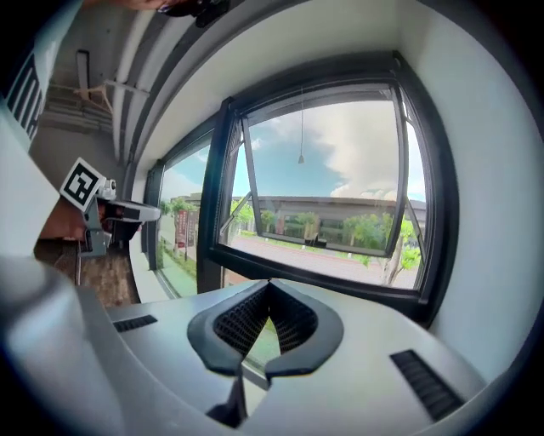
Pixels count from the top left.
Depth comparison between point (172, 143) and point (235, 249): which is farther?
[A] point (235, 249)
[B] point (172, 143)
B
Find the real distance, not the image one, between point (183, 117) and point (235, 249).
[A] 148.9 centimetres
[B] 212.7 centimetres
[C] 104.2 centimetres
C
How far back from the lens is point (183, 117)?
[A] 112.6 centimetres
[B] 71.9 centimetres
B
how far between point (339, 189) and point (333, 138)
[A] 33.7 centimetres
[B] 22.9 centimetres
B
Give the range difference of point (164, 151) relative to point (333, 138).
[A] 148.5 centimetres
[B] 74.8 centimetres
[C] 294.6 centimetres
[D] 584.6 centimetres
B
how much further is point (339, 189) than point (349, 285) from the cam
[A] 21.4 centimetres
[B] 44.5 centimetres
A
Estimate how far point (164, 151) lies from point (349, 285) in the physical scene.
[A] 431.4 centimetres
[B] 206.9 centimetres
B
